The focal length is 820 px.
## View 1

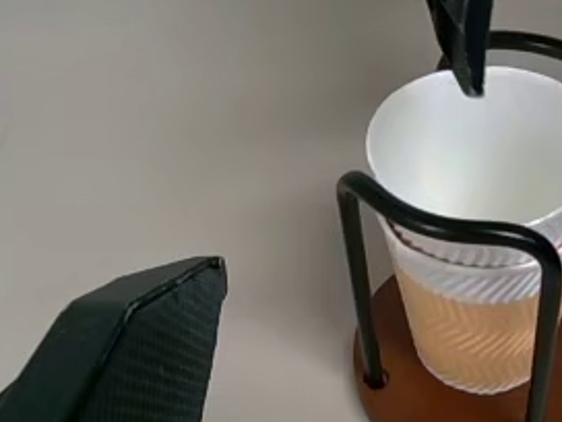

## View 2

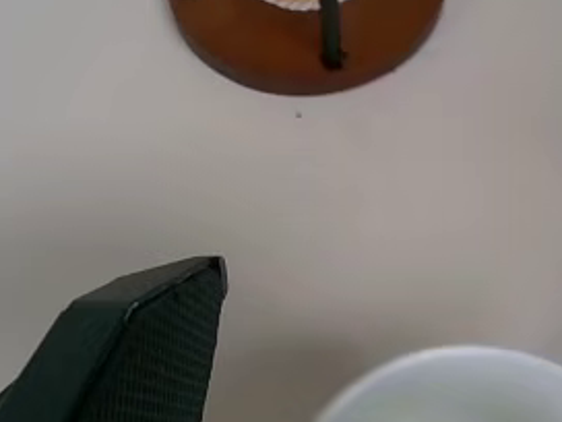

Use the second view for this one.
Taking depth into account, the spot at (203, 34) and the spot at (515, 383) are 0.174 m apart.
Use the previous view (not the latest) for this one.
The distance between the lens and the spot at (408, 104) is 0.259 m.
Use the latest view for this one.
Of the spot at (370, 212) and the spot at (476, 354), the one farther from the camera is the spot at (370, 212).
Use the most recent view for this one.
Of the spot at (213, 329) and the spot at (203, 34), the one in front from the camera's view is the spot at (213, 329).
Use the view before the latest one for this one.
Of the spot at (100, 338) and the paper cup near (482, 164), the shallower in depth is the spot at (100, 338).
